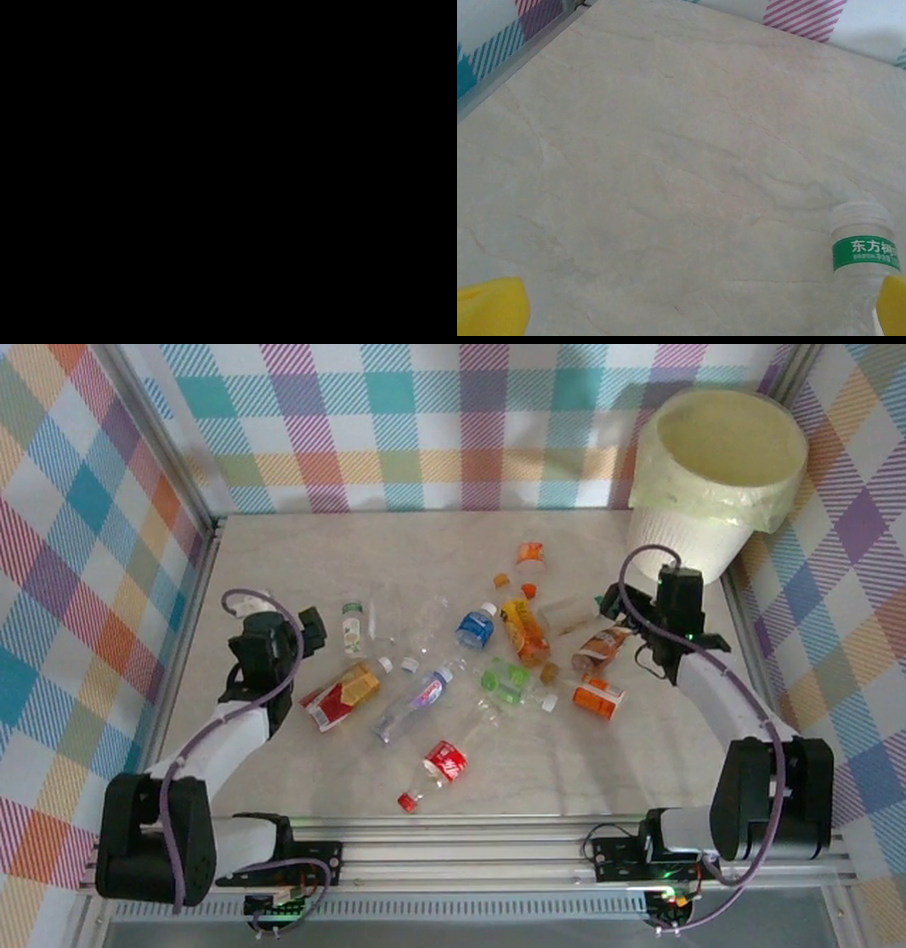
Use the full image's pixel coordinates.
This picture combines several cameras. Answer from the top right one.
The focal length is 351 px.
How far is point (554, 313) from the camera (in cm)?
21.0
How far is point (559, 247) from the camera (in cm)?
23.5
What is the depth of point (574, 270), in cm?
22.7
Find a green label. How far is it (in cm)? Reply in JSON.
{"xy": [862, 260], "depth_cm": 21.2}
